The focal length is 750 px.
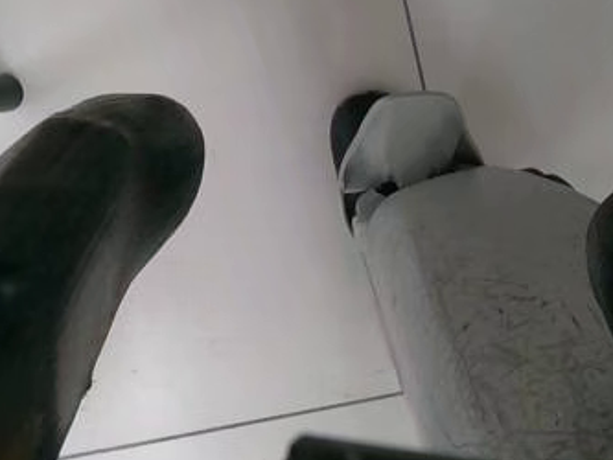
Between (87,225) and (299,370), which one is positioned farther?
(299,370)

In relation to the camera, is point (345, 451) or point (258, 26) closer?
point (345, 451)

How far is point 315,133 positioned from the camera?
58.8 centimetres

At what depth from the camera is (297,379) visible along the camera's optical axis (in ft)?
2.11

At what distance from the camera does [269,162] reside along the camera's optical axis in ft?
1.96

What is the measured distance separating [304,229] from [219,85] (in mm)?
133

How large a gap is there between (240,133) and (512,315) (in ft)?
1.56

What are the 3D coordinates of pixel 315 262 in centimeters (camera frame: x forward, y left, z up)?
(61.5, -0.9, -2.5)

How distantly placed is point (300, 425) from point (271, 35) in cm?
32.5

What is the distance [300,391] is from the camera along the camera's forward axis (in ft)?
2.11

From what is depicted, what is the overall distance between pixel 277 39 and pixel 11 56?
0.701 feet

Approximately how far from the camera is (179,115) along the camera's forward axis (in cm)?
9.7

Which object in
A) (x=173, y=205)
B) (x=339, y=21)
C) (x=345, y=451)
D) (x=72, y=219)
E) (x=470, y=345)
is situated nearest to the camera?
(x=345, y=451)

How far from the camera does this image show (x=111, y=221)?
0.07 m

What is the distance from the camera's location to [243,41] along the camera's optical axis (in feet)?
1.89

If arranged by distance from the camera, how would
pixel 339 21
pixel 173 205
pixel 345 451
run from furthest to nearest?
pixel 339 21
pixel 173 205
pixel 345 451

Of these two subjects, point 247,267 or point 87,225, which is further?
point 247,267

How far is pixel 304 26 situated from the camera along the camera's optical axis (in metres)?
0.57

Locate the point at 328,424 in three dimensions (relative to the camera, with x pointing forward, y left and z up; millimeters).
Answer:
(647, -20, -162)

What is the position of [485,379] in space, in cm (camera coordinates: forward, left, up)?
(12.7, -3.0, -2.5)

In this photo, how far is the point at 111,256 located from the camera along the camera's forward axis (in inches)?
3.04

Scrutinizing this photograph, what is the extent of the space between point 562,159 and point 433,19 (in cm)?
14.9

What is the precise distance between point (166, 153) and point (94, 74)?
538 millimetres
